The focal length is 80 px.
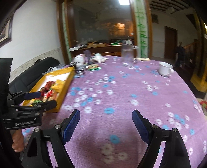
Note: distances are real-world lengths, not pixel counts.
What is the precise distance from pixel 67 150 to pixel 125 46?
54.9cm

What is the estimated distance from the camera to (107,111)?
22.2 centimetres

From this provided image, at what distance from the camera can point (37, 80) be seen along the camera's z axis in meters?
0.92

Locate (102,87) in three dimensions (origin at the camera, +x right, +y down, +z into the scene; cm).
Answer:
(-1.2, -0.9, 32.7)

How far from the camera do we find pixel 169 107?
19.3 centimetres

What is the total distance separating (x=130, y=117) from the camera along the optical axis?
19.6cm

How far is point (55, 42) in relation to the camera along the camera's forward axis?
138.4cm

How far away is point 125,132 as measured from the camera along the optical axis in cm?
16.1

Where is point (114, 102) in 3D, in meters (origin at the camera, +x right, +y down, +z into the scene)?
(0.028, 0.042, 0.251)

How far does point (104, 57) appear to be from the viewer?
2.287 ft

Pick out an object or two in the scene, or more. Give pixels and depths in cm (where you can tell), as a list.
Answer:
- green packet [94, 67]: 50.2 cm
- black seat [32, 74]
- white mug [164, 69]: 33.2 cm
- white pot [79, 58]: 57.0 cm
- clear glass jar [127, 55]

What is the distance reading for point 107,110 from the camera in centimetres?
22.5

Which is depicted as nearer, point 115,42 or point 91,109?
point 91,109

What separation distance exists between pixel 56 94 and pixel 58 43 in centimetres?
191.9

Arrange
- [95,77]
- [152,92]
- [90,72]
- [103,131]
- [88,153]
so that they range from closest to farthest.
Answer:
1. [88,153]
2. [103,131]
3. [152,92]
4. [95,77]
5. [90,72]

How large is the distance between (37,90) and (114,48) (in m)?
1.16

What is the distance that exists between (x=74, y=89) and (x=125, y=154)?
29.5cm

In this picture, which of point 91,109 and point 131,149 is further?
point 91,109
